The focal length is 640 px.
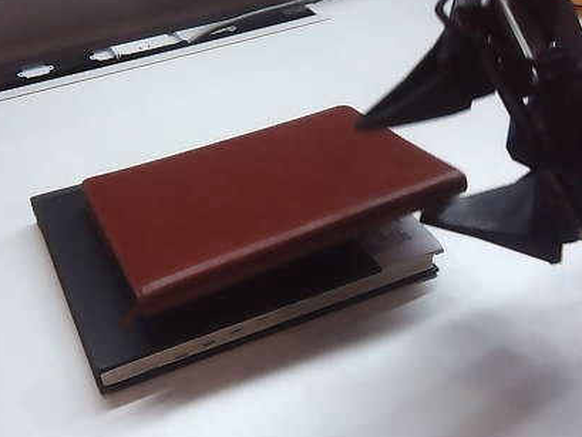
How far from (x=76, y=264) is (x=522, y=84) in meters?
0.283

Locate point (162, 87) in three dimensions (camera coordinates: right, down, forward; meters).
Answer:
(-0.126, -0.128, 0.638)

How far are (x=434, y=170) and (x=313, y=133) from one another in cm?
9.7

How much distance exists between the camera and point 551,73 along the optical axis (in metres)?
0.322

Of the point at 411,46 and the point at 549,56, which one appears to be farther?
the point at 411,46

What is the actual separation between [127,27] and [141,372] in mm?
483

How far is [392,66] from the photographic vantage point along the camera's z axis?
2.264 feet

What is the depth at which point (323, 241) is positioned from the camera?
1.379ft

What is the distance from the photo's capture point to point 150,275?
1.244 ft

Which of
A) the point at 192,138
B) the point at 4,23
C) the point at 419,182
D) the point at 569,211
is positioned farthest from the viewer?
the point at 4,23

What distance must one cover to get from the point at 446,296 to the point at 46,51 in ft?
1.615

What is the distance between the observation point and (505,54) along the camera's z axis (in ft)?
1.029

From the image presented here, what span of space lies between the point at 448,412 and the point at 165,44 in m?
0.504

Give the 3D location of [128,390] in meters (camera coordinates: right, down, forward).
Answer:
(-0.096, 0.102, 0.371)

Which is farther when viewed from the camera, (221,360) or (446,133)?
(446,133)

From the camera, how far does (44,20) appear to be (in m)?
0.693

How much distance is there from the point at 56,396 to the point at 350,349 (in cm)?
18.1

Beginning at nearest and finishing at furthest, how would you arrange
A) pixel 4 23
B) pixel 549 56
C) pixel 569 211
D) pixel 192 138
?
1. pixel 549 56
2. pixel 569 211
3. pixel 192 138
4. pixel 4 23

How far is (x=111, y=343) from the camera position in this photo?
36.8 cm

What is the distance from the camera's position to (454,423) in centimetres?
36.9

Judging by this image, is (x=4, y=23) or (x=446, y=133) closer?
(x=446, y=133)

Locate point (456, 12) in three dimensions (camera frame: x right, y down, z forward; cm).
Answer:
(7.5, -9.5, 31.4)

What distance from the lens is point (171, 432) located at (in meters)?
0.352
